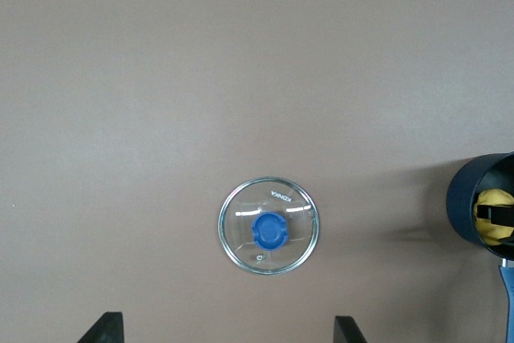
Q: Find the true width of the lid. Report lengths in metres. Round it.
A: Something like 0.17 m.
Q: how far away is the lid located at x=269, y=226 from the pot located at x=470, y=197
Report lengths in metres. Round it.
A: It comes to 0.31 m.
